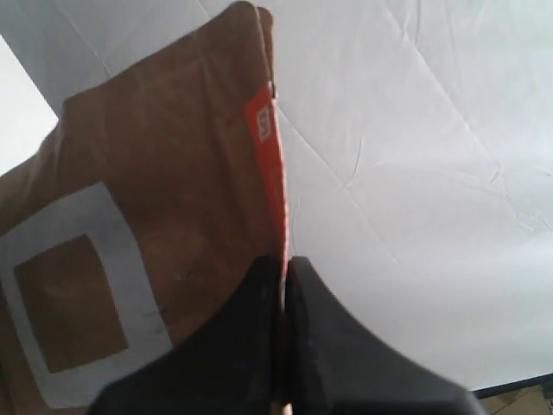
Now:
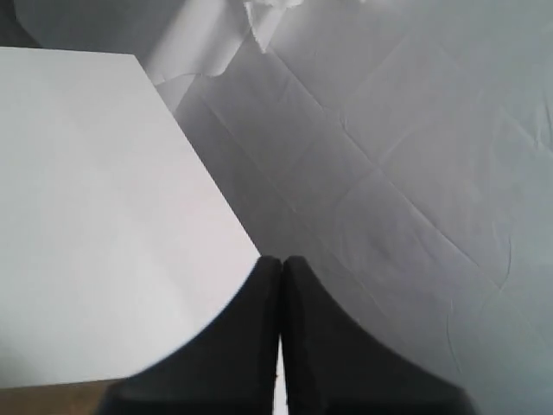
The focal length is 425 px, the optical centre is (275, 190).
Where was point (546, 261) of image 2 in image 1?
[390, 160]
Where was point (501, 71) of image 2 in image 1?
out of view
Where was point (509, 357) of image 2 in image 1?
[345, 250]
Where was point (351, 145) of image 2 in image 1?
[203, 16]
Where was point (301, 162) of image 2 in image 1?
[140, 32]
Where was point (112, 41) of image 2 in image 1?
out of view
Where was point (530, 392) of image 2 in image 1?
[359, 280]
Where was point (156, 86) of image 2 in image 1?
out of view
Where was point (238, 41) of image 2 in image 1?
out of view
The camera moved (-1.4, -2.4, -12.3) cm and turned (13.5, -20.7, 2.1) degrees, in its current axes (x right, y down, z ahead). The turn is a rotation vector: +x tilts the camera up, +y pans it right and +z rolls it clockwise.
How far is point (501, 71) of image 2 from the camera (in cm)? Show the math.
Same point in image 1: out of view, so can't triangulate
Depth by eye ~ 72.5 cm
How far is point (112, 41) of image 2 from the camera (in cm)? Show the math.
Same point in image 1: out of view, so can't triangulate
Depth by eye ~ 115.5 cm
